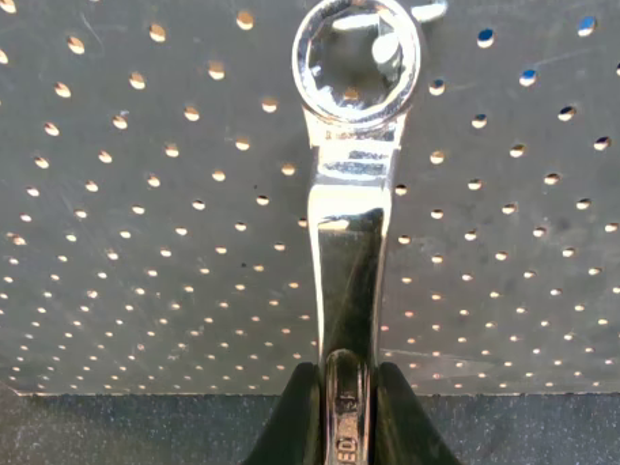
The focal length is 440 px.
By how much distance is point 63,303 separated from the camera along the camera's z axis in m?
0.24

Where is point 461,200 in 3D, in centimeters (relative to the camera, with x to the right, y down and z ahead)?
(5.5, -1.2, 15.7)

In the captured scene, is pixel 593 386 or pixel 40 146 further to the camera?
pixel 593 386

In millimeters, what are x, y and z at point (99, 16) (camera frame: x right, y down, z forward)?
(-58, -60, 126)

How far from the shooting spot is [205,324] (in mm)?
238

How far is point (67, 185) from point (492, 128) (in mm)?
157

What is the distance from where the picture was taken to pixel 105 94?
0.14 m

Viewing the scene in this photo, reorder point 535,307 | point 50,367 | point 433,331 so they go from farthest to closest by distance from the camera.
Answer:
point 50,367, point 433,331, point 535,307

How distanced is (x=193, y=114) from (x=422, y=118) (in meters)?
0.07

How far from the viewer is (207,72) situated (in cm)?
13.4

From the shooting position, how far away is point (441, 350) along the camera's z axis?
0.764 ft

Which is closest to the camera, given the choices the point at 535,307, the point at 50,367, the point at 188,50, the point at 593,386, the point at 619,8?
the point at 619,8

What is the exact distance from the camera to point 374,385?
84mm

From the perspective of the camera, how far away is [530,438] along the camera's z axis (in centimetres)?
24.4

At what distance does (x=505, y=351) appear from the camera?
0.23m

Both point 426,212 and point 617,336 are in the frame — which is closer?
point 426,212

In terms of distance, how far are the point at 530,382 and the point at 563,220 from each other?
0.438 feet

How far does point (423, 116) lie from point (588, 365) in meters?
0.18

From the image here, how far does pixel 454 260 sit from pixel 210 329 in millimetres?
135

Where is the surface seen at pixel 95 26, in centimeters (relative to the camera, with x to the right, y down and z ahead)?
(-6.1, -5.9, 12.8)

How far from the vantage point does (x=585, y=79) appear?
12.0 centimetres

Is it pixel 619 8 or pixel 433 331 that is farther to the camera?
pixel 433 331

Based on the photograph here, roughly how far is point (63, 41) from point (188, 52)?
0.04 m
